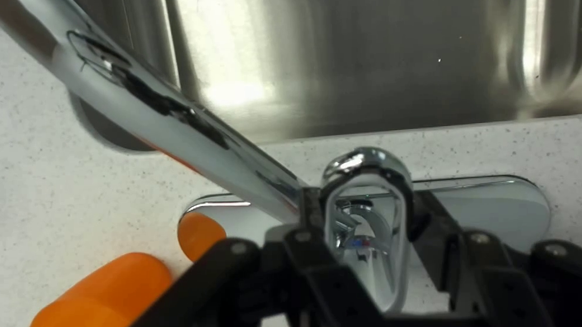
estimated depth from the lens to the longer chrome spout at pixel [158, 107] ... 6.3 in
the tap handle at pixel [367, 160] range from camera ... 6.6 in
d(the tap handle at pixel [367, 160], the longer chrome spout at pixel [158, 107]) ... 3.2 in
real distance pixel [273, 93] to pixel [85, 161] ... 7.6 in
